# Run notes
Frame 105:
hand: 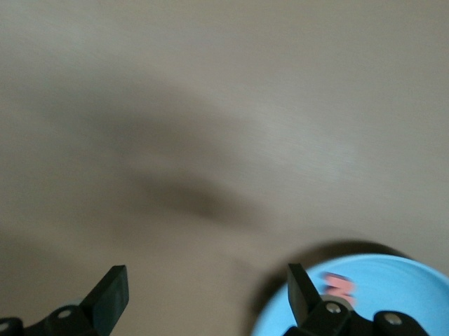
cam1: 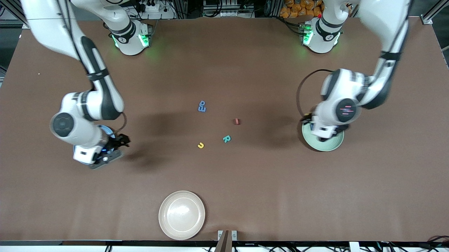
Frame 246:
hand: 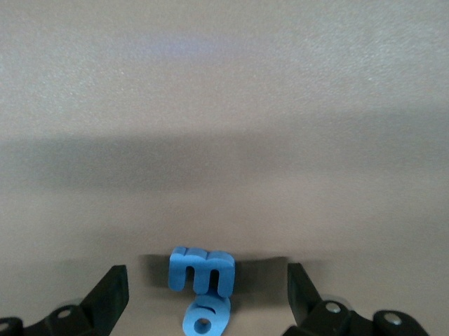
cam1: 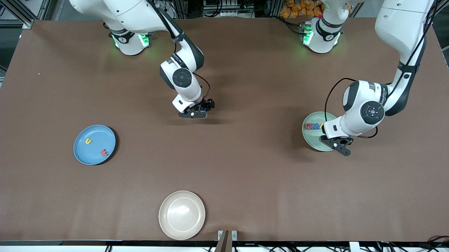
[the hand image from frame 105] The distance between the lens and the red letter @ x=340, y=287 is 23.9cm.
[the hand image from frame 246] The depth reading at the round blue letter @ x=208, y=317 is 15.3cm.
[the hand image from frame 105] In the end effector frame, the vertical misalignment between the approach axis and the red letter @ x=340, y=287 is 5.4cm down.
